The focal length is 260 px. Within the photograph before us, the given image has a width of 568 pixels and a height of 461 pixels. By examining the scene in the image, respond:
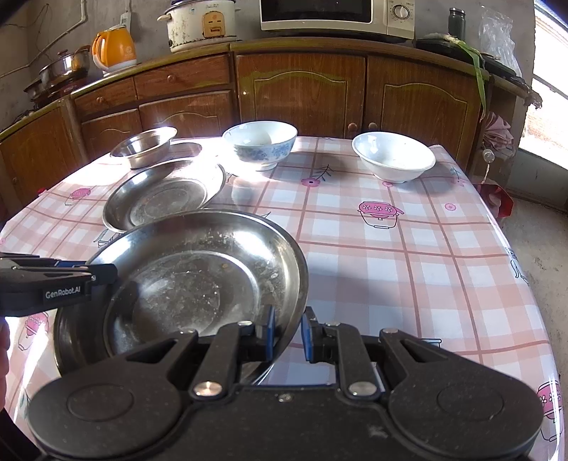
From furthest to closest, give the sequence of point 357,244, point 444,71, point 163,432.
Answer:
point 444,71 > point 357,244 > point 163,432

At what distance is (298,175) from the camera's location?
17.64 inches

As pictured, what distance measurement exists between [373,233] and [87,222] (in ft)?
1.550

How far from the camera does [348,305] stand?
0.250 meters

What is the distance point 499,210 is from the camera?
87.3 cm

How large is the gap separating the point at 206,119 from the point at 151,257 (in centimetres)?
71.8

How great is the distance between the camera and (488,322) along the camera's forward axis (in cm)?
21.3

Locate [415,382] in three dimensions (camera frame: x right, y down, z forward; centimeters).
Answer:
(3.3, 3.4, 5.5)

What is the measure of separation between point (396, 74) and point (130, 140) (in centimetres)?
72.9

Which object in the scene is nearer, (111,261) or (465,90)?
(111,261)

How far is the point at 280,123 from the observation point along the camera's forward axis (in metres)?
0.471

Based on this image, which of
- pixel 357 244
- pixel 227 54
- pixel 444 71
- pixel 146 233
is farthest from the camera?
pixel 227 54

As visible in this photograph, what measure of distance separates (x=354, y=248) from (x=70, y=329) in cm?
30.0

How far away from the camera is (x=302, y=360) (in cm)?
21.0

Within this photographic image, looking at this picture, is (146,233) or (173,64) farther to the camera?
(173,64)

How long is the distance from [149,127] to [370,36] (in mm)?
815

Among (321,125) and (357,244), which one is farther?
(321,125)

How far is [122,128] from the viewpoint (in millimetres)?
809

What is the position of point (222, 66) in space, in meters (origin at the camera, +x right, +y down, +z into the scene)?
(-0.186, -0.549, 0.641)

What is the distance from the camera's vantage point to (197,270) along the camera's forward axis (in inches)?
8.35

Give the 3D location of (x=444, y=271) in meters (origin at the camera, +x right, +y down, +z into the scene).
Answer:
(0.189, 0.026, 0.272)

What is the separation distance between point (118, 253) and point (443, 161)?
0.578 m

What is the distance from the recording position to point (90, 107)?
0.752 metres
